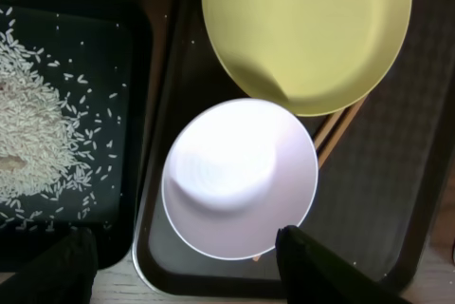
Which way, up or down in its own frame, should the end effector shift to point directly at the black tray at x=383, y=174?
Down.

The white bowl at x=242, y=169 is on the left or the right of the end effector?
Right.

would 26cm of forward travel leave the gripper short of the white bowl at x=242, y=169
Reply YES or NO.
NO.

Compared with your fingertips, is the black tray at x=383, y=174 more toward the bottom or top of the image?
Top.

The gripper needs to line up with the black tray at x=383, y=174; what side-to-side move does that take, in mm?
200mm right.

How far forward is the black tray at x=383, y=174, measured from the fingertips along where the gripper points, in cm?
19cm.

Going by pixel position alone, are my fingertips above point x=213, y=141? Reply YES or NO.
NO.

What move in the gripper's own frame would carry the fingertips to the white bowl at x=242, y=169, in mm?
50mm right, 73mm down and 155mm forward.

